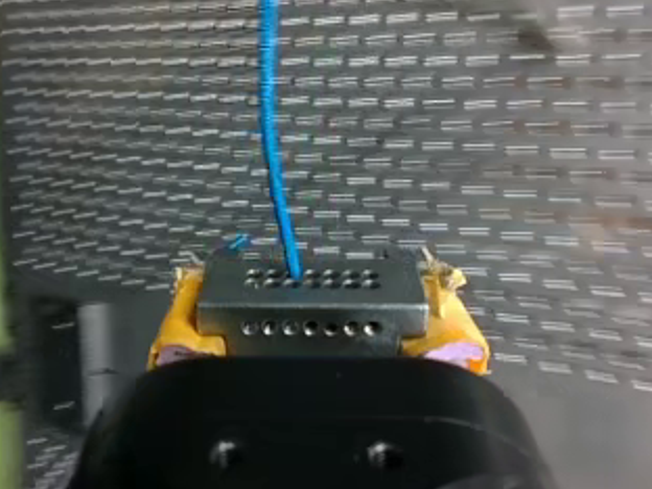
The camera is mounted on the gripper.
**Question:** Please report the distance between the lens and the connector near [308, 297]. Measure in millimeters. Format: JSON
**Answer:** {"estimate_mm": 118}

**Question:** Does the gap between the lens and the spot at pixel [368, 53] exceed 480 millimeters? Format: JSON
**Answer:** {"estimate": false}

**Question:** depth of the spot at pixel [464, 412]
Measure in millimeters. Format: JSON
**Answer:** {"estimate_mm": 79}

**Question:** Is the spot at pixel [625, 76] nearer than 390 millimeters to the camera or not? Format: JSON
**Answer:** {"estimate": true}

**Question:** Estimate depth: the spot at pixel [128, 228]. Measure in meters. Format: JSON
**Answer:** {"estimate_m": 0.410}

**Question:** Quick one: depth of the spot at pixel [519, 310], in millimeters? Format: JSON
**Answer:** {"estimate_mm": 306}

